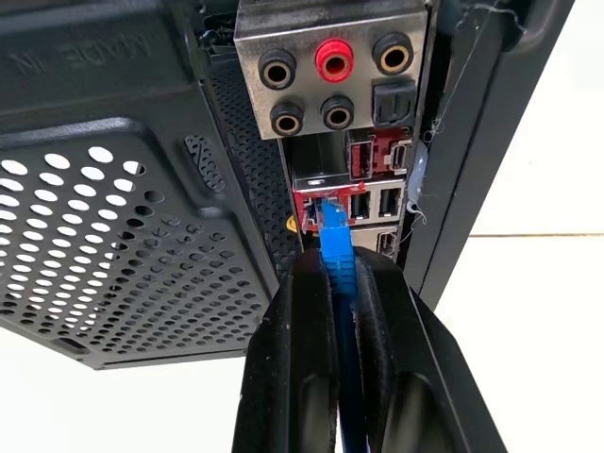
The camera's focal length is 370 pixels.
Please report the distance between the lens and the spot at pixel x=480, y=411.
2.2 inches
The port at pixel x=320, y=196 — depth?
4.4 inches
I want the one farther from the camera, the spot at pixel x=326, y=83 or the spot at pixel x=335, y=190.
the spot at pixel x=335, y=190
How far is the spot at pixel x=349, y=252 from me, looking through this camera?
3.8 inches
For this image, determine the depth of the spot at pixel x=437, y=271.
5.9 inches
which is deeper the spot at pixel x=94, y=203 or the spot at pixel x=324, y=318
the spot at pixel x=94, y=203
